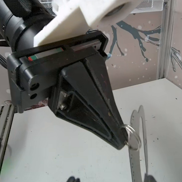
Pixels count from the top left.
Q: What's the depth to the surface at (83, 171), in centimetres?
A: 44.3 cm.
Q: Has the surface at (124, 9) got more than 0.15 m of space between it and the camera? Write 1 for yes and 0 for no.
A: 0
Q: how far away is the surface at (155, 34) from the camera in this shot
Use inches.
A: 30.5 in.
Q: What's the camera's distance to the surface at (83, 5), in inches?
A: 3.9 in.
